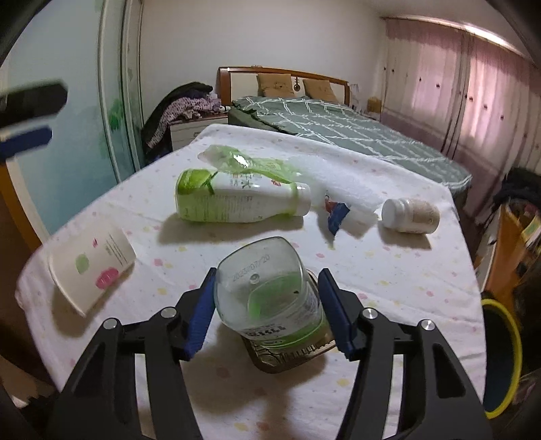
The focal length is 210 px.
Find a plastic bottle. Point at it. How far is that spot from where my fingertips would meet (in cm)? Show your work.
Where the fingertips would meet: at (269, 278), depth ≈ 12.9 cm
Plastic bottle: at (207, 196), depth ≈ 20.6 cm
Forward = object depth - fingertip depth = 20.6 - 12.9 = 7.7 cm
Right of the fingertips ≈ -6.3 cm
Down from the fingertips ≈ -6.2 cm
Total distance = √(forward² + right² + down²) = √(7.7² + (-6.3)² + (-6.2)²) = 11.7 cm
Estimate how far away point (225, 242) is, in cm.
22.1
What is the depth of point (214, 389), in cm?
10.8
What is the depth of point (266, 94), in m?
2.020
